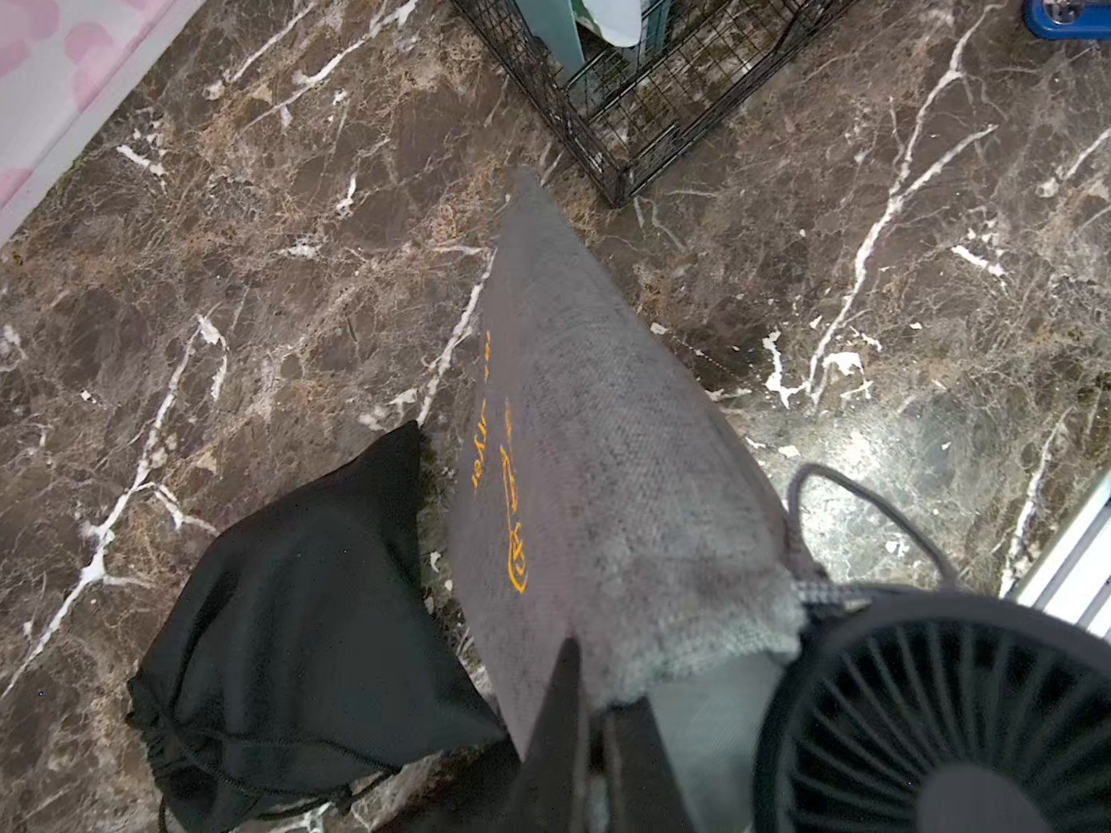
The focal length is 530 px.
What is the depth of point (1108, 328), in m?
0.377
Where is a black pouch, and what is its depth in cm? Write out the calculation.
Pixel: (301, 683)
Edge pixels: (130, 712), (421, 594)
Size in pixels = √((421 − 130)² + (712 − 594)²) = 314 px
True size ≈ 17.9 cm
Distance = focal length × true size ÷ size in pixels = 530 × 17.9 ÷ 314 = 30.2 cm
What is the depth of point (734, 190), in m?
0.383
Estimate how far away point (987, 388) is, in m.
0.376
